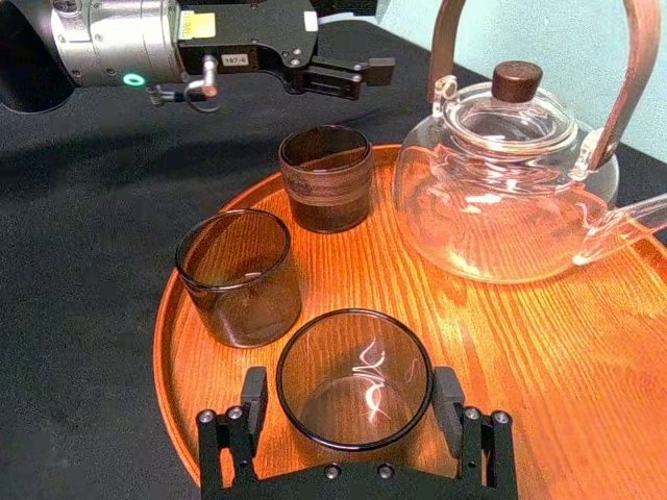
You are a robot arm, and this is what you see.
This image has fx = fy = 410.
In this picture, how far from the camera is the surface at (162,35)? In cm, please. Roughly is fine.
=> Approx. 27 cm.
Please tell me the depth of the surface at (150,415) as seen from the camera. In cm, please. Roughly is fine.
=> Approx. 23 cm.
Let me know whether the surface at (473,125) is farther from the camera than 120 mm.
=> Yes.
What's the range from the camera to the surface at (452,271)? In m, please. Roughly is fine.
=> Approx. 0.27 m.
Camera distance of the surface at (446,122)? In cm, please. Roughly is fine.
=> Approx. 26 cm.
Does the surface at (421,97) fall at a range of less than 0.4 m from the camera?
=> No.
